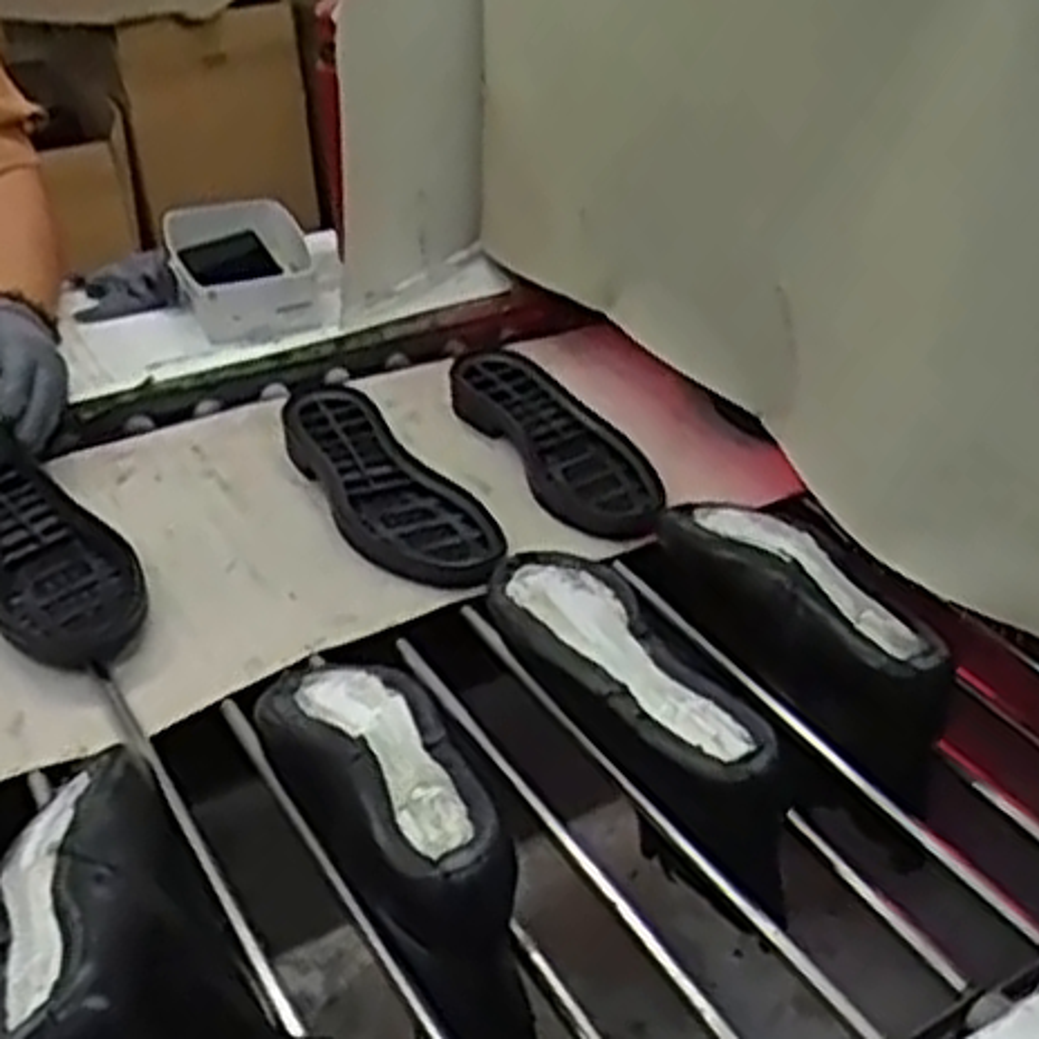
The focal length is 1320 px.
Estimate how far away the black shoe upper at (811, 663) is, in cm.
86.0
